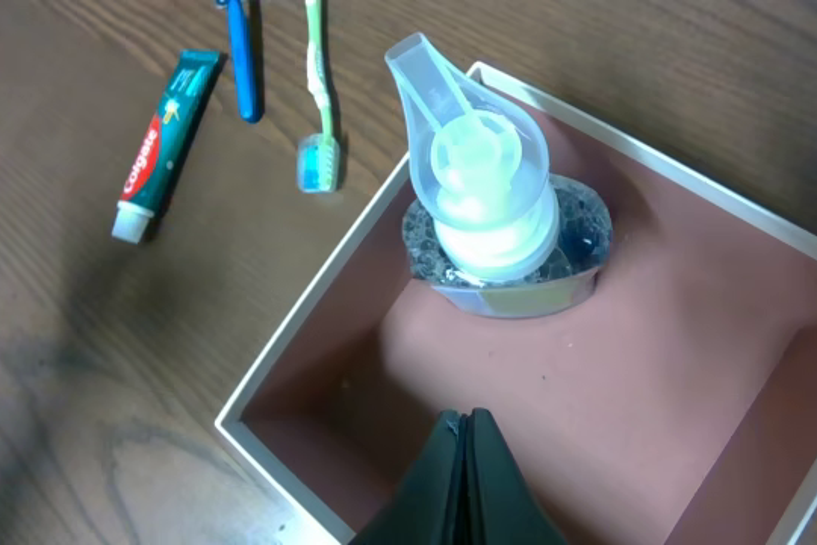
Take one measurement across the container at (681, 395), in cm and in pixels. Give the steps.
Real span ≈ 19.6 cm
Edge pixels: (326, 263), (807, 520)
Span in the image = √((807 - 326)² + (520 - 263)²) = 545 px
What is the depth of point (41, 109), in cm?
37.6
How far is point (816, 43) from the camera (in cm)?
28.0
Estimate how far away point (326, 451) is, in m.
0.247
